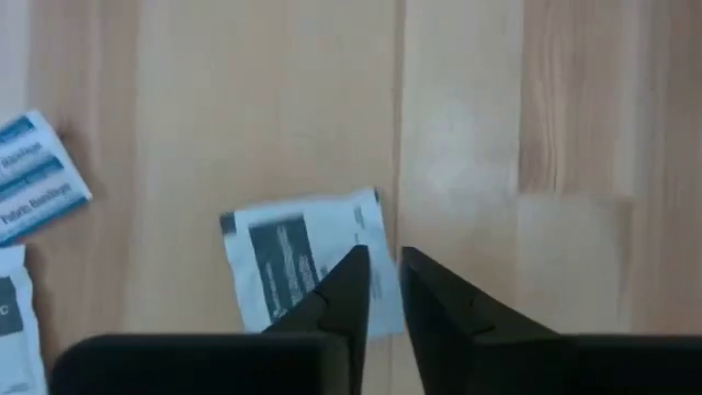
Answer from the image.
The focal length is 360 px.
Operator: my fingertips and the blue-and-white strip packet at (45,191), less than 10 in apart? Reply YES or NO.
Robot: YES
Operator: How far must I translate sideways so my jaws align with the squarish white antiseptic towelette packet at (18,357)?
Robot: 125 mm to the left
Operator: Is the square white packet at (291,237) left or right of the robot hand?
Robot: left
